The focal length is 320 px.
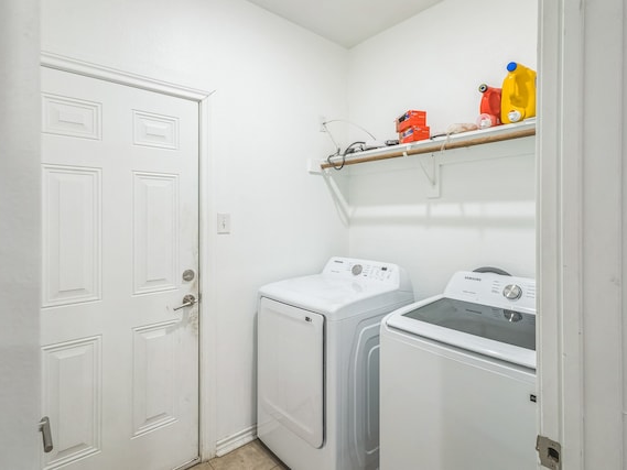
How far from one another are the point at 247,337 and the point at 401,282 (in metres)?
1.04

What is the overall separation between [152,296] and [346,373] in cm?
110

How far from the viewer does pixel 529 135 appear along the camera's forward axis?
1511 mm

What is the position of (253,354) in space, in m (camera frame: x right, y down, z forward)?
(-0.38, 0.78, 2.07)

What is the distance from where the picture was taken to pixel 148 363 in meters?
1.72

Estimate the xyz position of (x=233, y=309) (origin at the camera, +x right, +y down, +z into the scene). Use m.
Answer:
(-0.50, 0.47, 1.99)

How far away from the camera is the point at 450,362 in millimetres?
1155

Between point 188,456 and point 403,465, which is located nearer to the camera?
point 403,465

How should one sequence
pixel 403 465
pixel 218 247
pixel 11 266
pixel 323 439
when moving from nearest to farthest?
1. pixel 11 266
2. pixel 403 465
3. pixel 323 439
4. pixel 218 247

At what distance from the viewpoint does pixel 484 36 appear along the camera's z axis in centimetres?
182

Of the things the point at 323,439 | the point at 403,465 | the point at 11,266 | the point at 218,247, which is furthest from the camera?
the point at 218,247

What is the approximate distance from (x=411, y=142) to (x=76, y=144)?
1.75 meters

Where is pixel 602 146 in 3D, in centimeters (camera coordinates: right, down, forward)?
(44, -13, 47)

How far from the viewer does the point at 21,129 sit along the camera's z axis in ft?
1.31

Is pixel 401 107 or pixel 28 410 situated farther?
pixel 401 107

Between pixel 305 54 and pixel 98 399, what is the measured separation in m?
2.47

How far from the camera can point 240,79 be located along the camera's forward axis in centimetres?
201

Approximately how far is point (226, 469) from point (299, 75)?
8.43ft

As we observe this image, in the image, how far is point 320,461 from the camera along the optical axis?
5.21 feet

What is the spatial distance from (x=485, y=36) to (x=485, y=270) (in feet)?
4.45

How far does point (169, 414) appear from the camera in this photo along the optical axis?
5.82ft

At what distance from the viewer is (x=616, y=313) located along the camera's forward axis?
1.52ft
